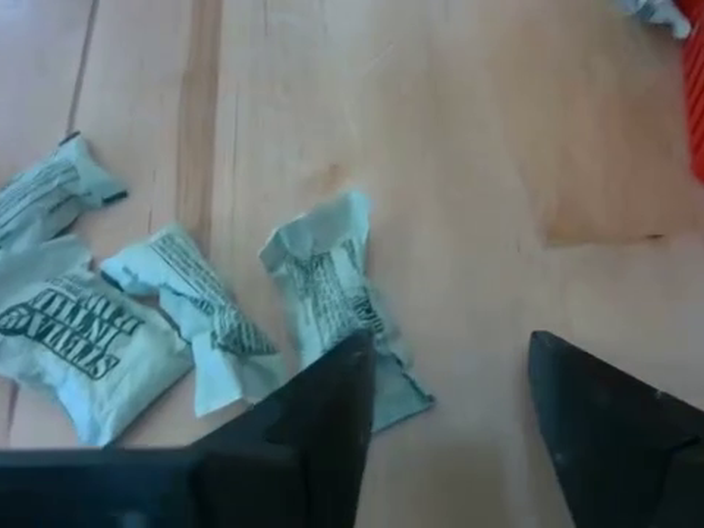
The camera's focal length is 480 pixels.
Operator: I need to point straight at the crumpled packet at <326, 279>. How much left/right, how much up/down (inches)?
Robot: Left: 1.2 in; up: 0.5 in
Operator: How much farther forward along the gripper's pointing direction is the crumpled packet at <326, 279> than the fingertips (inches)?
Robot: 0.5 in
